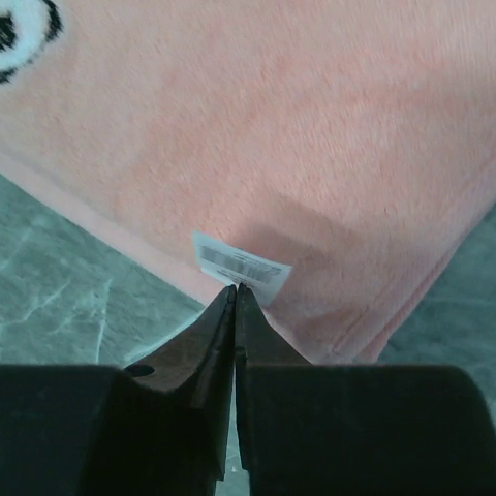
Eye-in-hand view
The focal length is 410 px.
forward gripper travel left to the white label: 0.2 inches.
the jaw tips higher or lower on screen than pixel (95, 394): Higher.
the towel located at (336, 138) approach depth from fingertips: 0.8 inches.
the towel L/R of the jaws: Right.
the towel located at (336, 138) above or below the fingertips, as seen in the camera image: Above.
